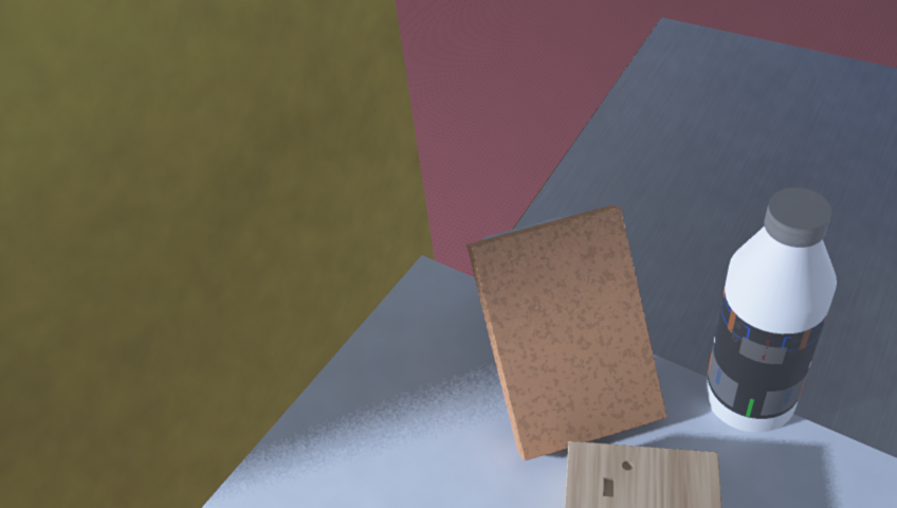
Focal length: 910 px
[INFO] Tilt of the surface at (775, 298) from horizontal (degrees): 66
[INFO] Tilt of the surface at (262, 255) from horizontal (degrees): 90
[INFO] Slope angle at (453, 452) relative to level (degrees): 0
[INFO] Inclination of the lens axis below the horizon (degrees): 47
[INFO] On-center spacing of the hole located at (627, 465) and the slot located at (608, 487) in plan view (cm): 2
